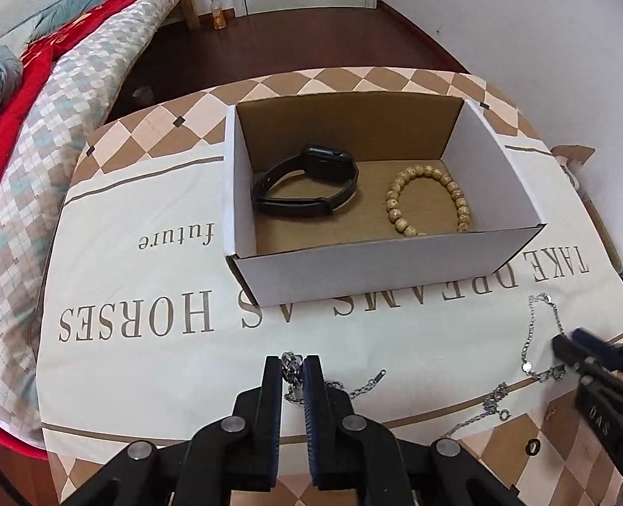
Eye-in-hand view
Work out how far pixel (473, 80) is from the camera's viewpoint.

around 34.0 centimeters

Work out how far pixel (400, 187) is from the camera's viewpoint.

around 23.0 centimeters

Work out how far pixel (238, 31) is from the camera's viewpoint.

around 137.0 centimeters

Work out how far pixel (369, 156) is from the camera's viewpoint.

around 24.5 centimeters

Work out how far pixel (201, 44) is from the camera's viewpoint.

around 131.5 centimeters

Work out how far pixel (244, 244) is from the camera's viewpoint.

around 15.8 centimeters

